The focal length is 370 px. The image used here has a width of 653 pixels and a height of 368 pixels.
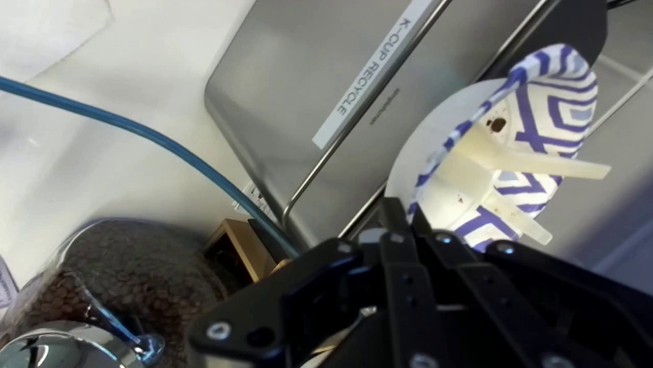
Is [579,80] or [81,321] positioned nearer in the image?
[579,80]

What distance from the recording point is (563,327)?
0.10 metres

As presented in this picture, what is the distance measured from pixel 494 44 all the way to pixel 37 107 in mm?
322

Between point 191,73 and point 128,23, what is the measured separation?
0.06m

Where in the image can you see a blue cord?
[128, 123]

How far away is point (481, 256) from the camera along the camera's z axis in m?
0.12

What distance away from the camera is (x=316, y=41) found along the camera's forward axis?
26.7cm

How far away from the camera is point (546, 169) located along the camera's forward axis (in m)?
0.21

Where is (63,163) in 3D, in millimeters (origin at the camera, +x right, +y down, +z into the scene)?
(-231, -19, 326)

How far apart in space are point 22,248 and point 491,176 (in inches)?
16.44

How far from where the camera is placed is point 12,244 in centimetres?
35.1

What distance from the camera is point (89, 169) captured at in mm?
344

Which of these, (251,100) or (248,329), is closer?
(248,329)

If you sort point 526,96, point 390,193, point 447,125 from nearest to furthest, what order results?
point 447,125, point 390,193, point 526,96

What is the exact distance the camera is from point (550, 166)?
0.21m

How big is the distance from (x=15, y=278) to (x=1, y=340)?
0.09m

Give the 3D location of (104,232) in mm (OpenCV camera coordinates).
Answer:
(-218, 46, 363)

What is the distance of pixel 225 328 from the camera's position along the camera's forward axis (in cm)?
8.6
